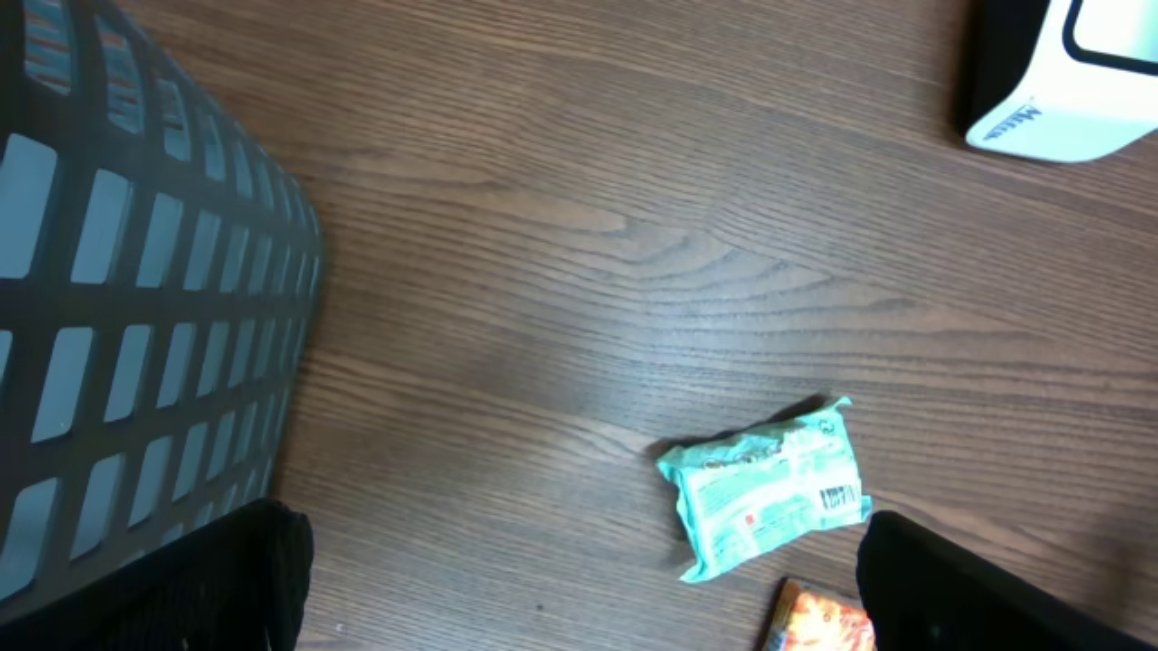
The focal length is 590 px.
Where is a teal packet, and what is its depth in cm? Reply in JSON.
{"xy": [766, 481], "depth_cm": 33.3}
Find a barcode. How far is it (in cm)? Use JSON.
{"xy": [838, 496], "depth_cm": 34.3}
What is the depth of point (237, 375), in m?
0.228
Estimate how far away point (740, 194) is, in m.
0.359
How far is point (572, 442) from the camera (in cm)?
35.2
